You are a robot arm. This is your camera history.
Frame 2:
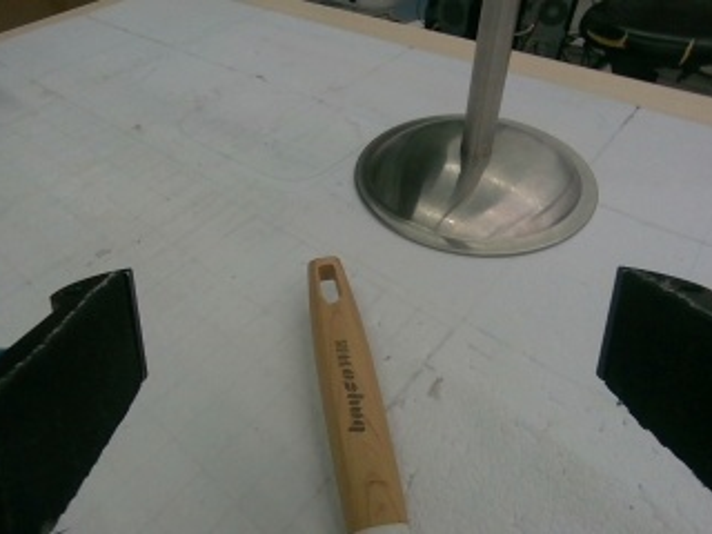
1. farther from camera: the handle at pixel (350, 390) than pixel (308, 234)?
No
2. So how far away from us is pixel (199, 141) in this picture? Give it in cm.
35.0 centimeters
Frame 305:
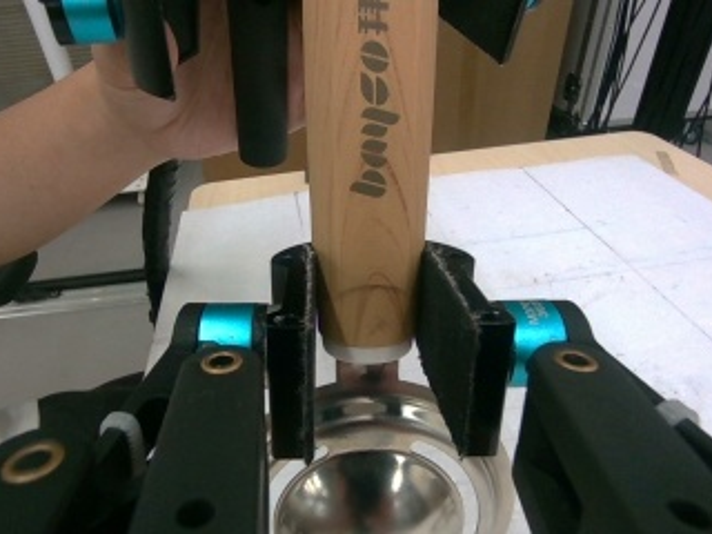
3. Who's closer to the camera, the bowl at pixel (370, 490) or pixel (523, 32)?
The bowl at pixel (370, 490)
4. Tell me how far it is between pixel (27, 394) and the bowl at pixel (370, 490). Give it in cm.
139.6 centimeters
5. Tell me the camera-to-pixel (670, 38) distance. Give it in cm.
128.3 centimeters
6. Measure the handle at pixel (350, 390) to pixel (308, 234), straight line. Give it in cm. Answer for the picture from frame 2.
11.7 centimeters
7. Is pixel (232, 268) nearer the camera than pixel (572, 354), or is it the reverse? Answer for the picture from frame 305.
Pixel (572, 354)
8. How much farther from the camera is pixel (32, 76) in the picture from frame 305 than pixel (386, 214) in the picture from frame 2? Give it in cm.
173.3 centimeters
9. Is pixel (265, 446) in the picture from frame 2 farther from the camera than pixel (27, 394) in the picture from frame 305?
No
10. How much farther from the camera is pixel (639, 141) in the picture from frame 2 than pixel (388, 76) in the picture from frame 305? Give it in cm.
24.3 centimeters
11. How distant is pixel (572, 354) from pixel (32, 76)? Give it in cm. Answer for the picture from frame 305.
257.9 centimeters
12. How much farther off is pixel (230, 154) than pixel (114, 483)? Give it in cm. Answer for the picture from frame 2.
15.9 centimeters
